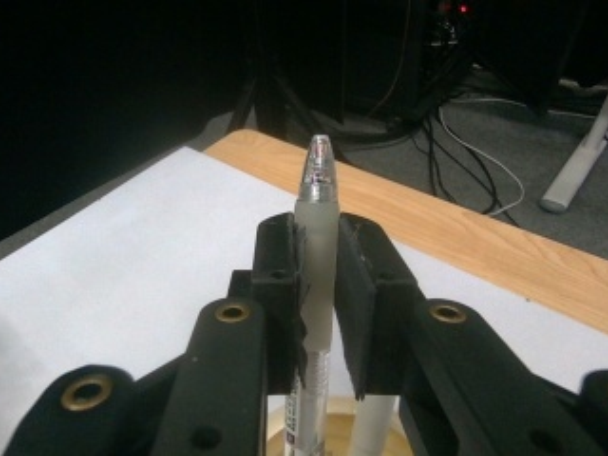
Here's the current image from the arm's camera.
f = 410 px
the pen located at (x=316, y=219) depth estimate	0.094m
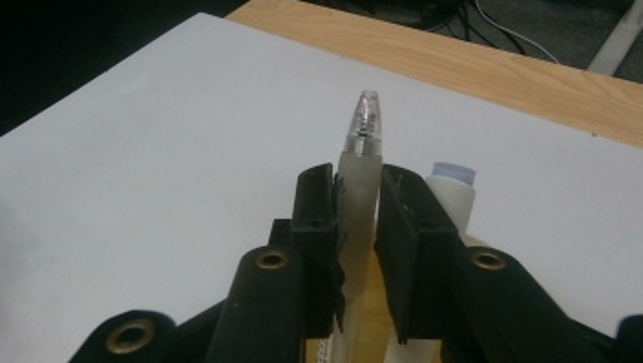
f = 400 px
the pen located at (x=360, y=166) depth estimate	0.094m
